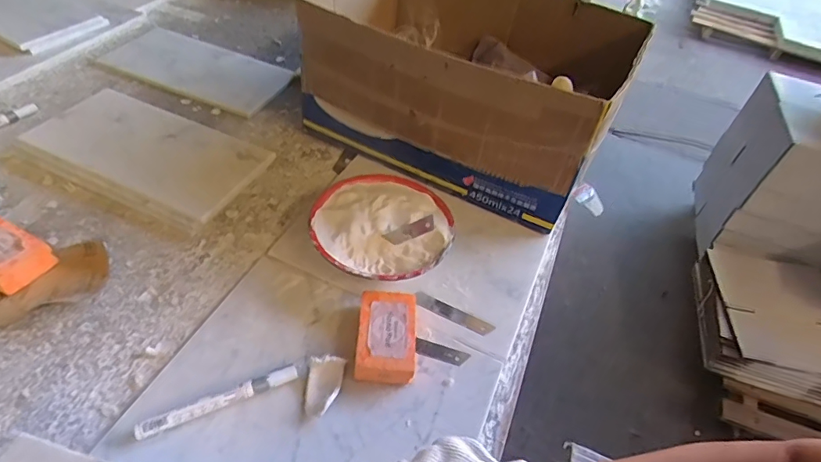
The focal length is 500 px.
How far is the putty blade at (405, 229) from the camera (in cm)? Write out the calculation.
Endpoints: (383, 238), (434, 218)
Actual span ≈ 6.1 cm
Apparent span = √((434 - 383)² + (238 - 218)²) = 55 px
Distance = focal length · actual span / apparent span = 500 · 6.1 / 55 = 55.5 cm
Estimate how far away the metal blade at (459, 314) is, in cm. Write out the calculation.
Endpoints: (415, 296), (491, 331)
Actual span ≈ 9.7 cm
Apparent span = √((491 - 415)² + (331 - 296)²) = 84 px
Distance = focal length · actual span / apparent span = 500 · 9.7 / 84 = 57.7 cm
